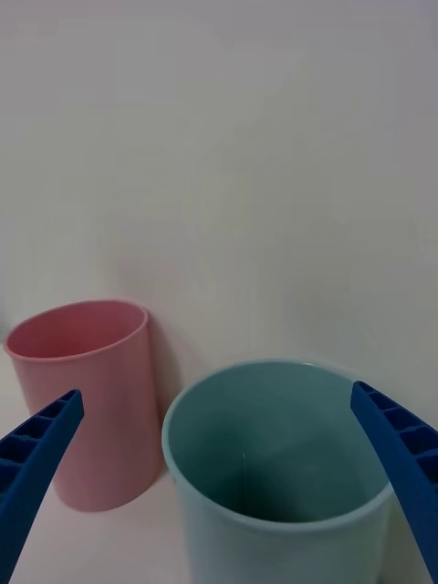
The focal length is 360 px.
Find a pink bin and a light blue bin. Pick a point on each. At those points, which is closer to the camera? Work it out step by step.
Pink bin: at (118, 447), depth: about 42.4 cm
Light blue bin: at (262, 471), depth: about 35.3 cm
Depths: 35.3 < 42.4
Closer to the camera: light blue bin
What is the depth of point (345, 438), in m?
0.29
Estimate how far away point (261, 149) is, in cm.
28.3
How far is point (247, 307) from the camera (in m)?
0.35
